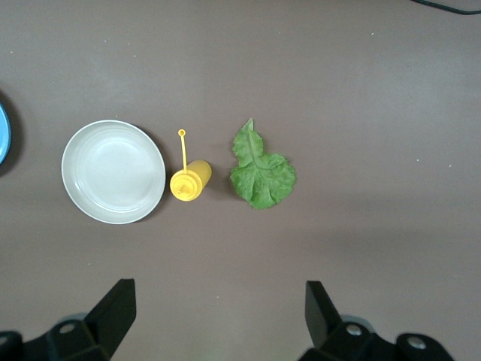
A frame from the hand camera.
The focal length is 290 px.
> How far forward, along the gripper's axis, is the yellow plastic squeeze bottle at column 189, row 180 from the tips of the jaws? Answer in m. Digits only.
0.26
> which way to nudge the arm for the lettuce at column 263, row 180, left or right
right
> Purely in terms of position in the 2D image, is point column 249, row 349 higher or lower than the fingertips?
lower
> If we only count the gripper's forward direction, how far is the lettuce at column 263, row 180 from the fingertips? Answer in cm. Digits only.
40
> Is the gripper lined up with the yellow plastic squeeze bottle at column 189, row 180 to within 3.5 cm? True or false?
false
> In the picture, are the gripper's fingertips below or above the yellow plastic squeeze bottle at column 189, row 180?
below
